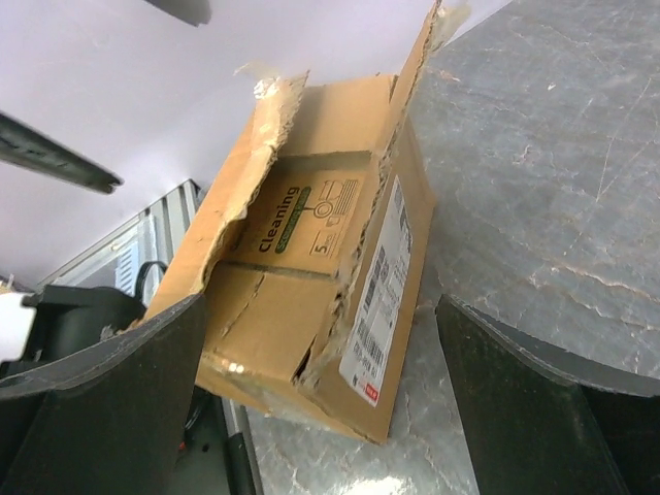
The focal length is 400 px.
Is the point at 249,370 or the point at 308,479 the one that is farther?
the point at 308,479

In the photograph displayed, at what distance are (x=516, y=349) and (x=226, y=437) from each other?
0.949 ft

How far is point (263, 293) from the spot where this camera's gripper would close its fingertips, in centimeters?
7.7

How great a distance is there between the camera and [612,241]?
0.27m

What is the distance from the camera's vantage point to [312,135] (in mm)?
272

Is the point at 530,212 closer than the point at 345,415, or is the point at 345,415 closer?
the point at 345,415

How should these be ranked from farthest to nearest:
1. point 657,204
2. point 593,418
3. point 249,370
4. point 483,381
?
point 657,204
point 249,370
point 483,381
point 593,418

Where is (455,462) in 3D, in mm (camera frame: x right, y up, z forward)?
(78, -131, 246)

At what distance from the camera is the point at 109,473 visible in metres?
0.08

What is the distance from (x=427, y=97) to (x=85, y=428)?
0.44 meters

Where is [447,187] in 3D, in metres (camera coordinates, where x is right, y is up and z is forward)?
(0.106, 0.055, 0.361)

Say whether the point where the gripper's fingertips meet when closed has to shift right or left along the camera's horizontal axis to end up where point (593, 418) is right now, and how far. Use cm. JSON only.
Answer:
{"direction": "right", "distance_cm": 4.4}

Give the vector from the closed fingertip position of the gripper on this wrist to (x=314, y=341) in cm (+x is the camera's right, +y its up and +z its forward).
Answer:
(-0.4, -1.9, 2.5)

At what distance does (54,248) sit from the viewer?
564 millimetres

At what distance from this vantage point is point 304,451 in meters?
0.29

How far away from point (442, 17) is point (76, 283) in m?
0.55

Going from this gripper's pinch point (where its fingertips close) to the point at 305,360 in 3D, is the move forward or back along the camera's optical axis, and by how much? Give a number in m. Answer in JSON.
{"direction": "forward", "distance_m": 0.030}

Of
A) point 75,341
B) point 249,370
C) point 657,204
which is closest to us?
point 249,370

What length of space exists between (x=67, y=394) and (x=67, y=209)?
0.56m

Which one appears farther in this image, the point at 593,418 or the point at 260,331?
the point at 260,331

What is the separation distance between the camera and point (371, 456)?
0.27m

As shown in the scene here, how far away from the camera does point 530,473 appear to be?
0.08 metres

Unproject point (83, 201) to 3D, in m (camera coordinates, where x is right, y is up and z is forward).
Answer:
(-0.326, 0.062, 0.531)

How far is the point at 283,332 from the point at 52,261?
1.770ft

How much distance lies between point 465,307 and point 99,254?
1.851 feet

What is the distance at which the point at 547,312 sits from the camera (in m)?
0.27

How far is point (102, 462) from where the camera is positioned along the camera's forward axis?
80 mm
